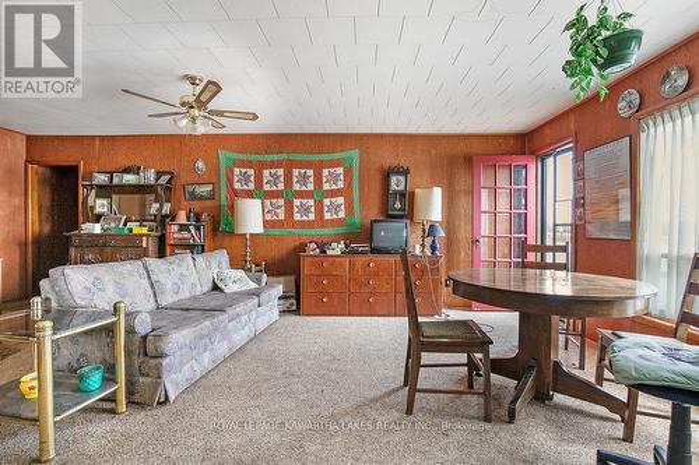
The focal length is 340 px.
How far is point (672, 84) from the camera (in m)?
2.520
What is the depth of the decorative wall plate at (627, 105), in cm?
293.0
